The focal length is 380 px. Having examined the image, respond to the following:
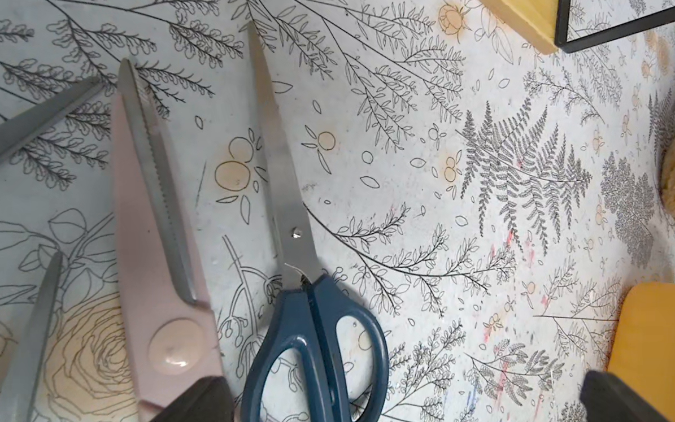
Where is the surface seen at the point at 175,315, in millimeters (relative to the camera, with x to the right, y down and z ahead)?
(-52, 31, 140)

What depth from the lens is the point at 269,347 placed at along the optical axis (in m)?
0.152

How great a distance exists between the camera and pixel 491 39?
0.727 ft

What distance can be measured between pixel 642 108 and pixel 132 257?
0.434m

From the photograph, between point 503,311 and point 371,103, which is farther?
point 503,311

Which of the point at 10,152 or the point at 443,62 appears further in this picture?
the point at 443,62

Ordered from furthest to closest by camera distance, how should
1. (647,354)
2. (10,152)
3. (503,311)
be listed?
(647,354) > (503,311) > (10,152)

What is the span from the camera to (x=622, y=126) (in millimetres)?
313

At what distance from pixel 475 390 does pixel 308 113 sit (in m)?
0.178

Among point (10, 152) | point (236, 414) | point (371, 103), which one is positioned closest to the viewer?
point (10, 152)

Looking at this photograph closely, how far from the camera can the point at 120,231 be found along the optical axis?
132 mm

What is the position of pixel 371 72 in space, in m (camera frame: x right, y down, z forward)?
(0.017, -0.064, 0.181)

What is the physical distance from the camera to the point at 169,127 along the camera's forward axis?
5.62 inches

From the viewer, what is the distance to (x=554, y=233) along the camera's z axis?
26.3cm

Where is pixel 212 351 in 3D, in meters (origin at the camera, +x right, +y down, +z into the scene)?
(-0.042, 0.045, 0.147)

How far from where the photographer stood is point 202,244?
0.151m

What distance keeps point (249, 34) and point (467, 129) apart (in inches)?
5.08

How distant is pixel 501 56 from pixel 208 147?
0.185 metres

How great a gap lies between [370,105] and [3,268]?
13.8 cm

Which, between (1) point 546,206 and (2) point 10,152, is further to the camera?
(1) point 546,206

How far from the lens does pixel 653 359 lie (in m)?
0.271

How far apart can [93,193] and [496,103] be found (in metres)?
0.208

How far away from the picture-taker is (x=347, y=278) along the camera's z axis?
0.180 metres
